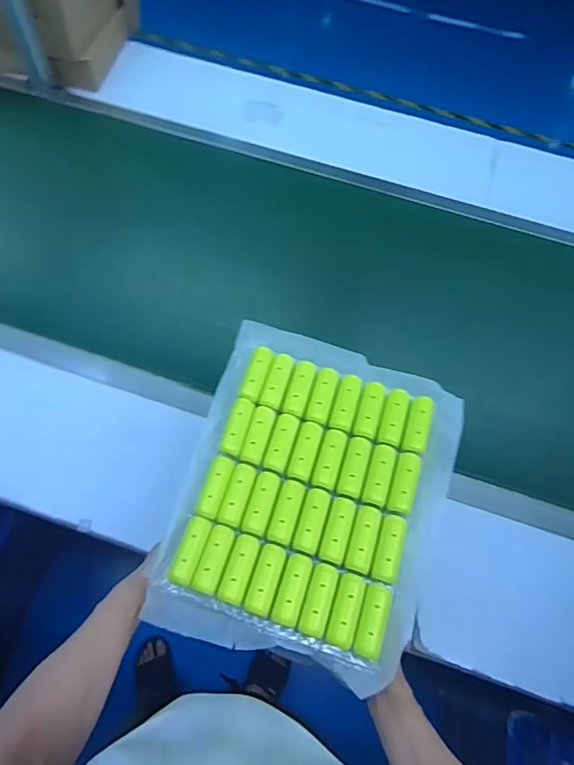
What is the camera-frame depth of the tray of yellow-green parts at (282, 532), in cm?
61.4
